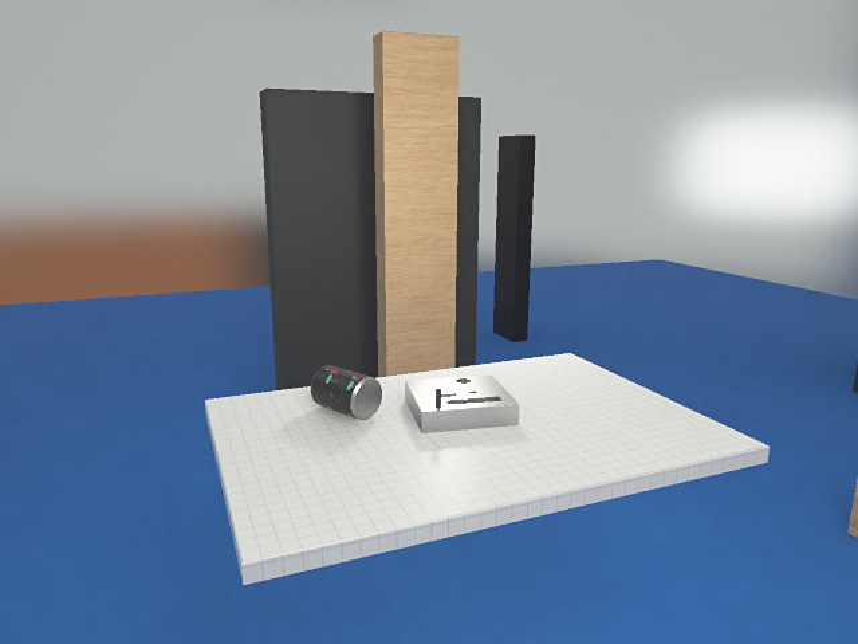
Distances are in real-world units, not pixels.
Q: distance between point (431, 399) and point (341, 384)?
~15.3 cm
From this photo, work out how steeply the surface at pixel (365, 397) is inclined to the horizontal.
~90 deg
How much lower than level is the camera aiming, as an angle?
~14 deg
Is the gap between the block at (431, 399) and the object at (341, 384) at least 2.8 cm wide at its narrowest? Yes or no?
Yes
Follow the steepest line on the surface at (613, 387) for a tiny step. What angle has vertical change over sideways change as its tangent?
~0 deg
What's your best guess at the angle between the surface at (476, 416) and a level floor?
~90 deg
